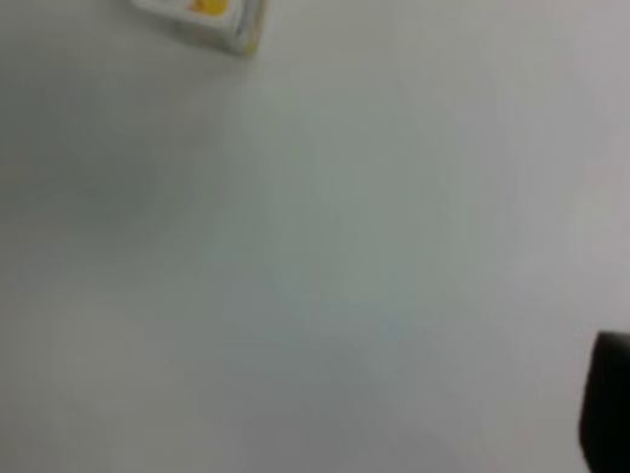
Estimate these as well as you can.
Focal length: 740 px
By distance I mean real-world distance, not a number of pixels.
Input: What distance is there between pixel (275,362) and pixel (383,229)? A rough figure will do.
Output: 3 inches
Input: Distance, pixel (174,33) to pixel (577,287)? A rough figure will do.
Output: 9 inches
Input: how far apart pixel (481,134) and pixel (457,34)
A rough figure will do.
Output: 2 inches
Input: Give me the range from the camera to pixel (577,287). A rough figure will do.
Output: 14 inches
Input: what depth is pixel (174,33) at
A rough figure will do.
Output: 15 inches
